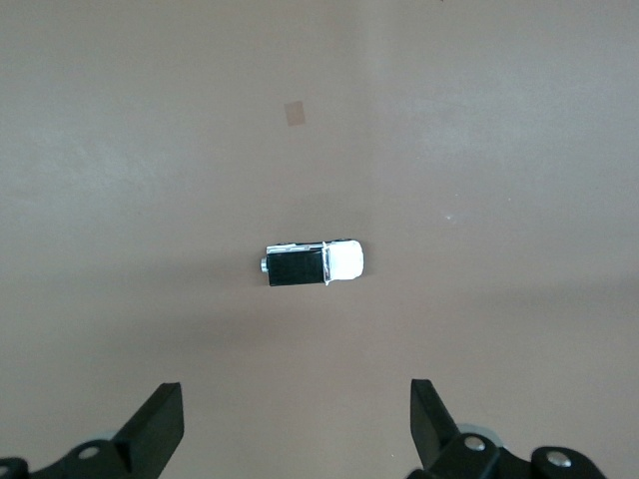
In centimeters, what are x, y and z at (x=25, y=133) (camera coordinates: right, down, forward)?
(-39.9, -14.9, 51.5)

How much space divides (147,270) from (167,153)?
16.6cm

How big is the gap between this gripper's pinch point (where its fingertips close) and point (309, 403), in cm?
43.8

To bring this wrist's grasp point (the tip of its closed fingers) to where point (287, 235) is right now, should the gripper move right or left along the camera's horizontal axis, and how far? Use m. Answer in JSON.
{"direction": "left", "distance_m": 0.038}

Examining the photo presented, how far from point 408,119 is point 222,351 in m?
0.412

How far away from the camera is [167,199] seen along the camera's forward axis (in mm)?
525

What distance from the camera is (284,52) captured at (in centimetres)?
49.1

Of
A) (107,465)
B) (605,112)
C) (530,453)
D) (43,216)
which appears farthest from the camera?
(530,453)

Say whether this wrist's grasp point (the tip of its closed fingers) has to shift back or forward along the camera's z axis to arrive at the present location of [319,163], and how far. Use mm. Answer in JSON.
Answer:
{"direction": "forward", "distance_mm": 348}

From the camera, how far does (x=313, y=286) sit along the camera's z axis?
0.540 m

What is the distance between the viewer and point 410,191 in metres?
0.515

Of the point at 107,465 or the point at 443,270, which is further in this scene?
the point at 443,270

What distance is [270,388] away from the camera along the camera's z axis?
1.851 ft

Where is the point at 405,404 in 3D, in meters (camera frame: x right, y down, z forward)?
(0.121, 0.235, 0.562)

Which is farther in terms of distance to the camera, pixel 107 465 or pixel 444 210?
pixel 444 210

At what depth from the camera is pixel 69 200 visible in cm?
52.8

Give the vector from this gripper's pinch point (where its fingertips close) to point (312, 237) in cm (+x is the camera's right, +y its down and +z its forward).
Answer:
(-0.4, -7.2, 36.4)

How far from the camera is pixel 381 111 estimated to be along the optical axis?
49.9cm

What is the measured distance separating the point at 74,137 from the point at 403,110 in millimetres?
439

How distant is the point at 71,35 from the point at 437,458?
0.621 meters

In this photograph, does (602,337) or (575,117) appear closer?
(575,117)

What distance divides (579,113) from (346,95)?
0.983 feet

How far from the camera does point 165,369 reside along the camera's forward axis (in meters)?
0.564

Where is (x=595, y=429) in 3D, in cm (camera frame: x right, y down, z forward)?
(39.7, 27.1, 55.9)

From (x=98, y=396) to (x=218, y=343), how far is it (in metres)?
0.205

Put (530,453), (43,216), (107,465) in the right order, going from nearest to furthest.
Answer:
(107,465), (43,216), (530,453)

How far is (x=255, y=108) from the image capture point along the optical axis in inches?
19.79
